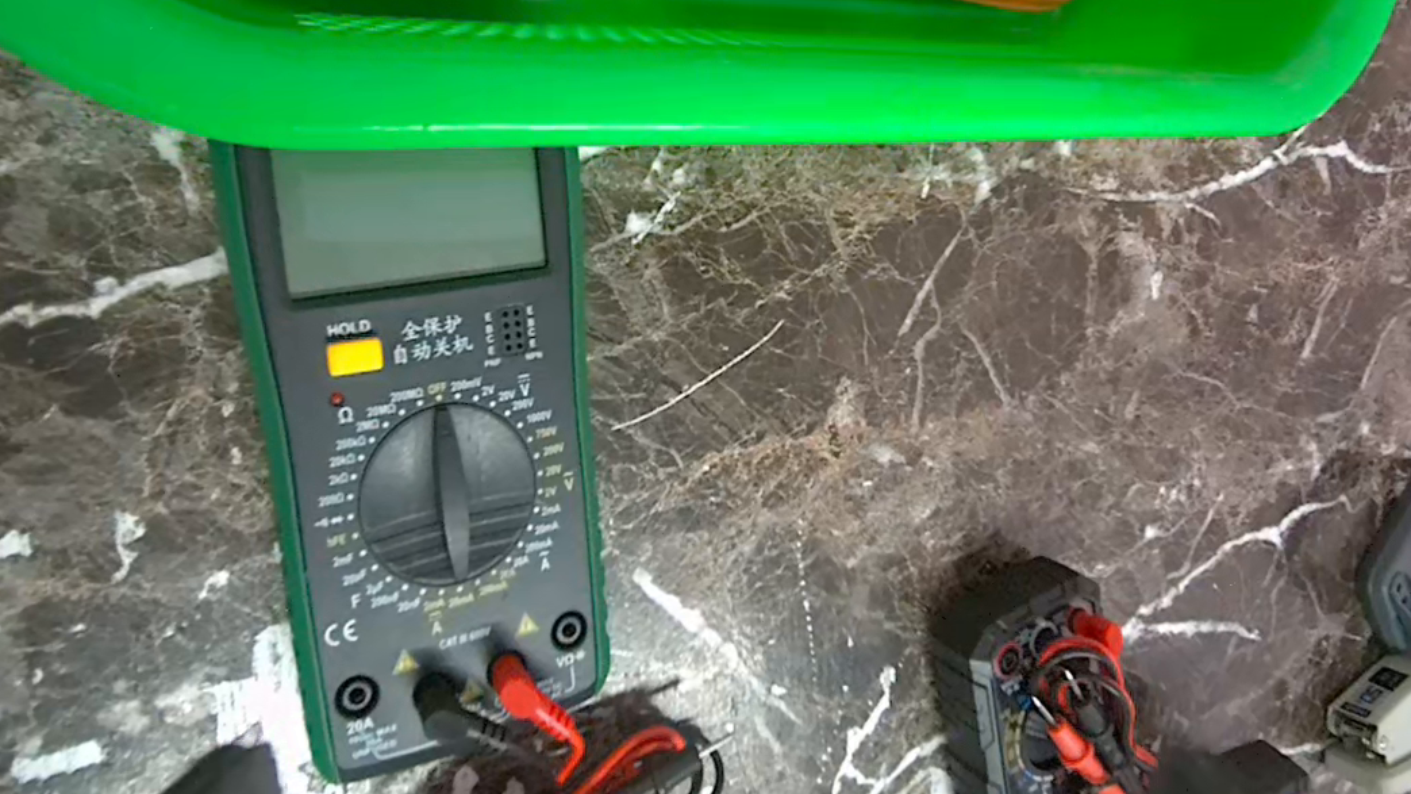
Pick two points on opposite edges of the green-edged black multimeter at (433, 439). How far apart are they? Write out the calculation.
Real size ≈ 7.7 cm
Edges: (269, 464), (586, 417)
Apparent size = √((586 − 269)² + (464 − 417)²) = 320 px
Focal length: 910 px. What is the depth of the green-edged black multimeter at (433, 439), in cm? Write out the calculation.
Depth = focal length × real size / apparent size = 910 × 7.7 / 320 = 21.9 cm
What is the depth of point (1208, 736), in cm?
42.5
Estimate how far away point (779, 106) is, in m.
0.185
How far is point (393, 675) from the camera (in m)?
0.231
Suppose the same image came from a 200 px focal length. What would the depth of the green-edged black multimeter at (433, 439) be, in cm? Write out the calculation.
Depth = focal length × real size / apparent size = 200 × 7.7 / 320 = 4.8 cm
